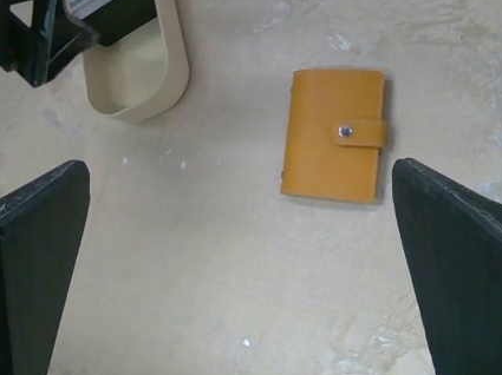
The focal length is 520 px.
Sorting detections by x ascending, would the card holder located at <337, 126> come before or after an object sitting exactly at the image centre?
after

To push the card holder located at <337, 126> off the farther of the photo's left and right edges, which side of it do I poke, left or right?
right

